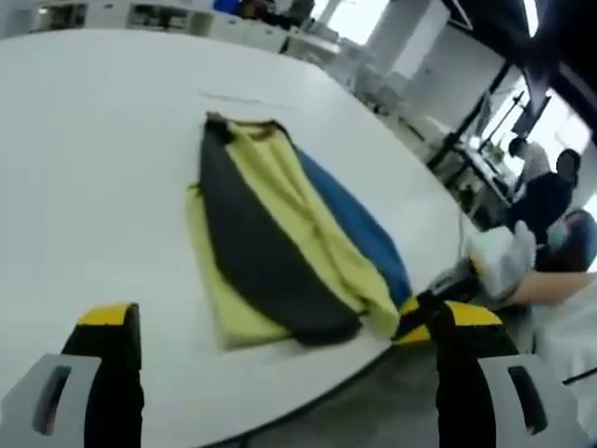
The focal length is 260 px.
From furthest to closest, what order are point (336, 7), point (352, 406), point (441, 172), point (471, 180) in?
point (336, 7) > point (471, 180) > point (441, 172) > point (352, 406)

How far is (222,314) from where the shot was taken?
222mm

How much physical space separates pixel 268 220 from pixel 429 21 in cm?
469.8

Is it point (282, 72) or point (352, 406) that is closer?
point (352, 406)

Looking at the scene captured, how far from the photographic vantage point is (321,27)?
3.482 metres

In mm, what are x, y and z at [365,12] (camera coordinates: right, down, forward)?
(1736, -5073, 4467)

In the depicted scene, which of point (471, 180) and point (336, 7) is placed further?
point (336, 7)

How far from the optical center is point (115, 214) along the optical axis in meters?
0.234

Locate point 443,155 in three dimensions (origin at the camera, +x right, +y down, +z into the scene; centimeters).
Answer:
(64.3, -28.4, 96.2)

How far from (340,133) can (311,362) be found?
57.4 centimetres

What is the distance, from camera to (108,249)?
208 millimetres

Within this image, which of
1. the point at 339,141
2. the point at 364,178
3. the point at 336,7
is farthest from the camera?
the point at 336,7

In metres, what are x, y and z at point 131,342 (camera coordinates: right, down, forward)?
(-0.062, 0.047, 0.074)

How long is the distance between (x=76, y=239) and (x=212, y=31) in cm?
235.2

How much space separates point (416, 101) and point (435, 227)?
5006 mm

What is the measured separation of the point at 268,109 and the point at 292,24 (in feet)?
8.255

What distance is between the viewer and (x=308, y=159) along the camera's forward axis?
1.524 ft

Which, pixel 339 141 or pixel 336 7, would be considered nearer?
pixel 339 141

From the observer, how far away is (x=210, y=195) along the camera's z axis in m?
0.301

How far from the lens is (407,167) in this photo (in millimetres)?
727

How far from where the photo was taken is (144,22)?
8.685 feet

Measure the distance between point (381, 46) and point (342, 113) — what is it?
4.004m

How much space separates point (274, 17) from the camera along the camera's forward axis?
196.7 cm
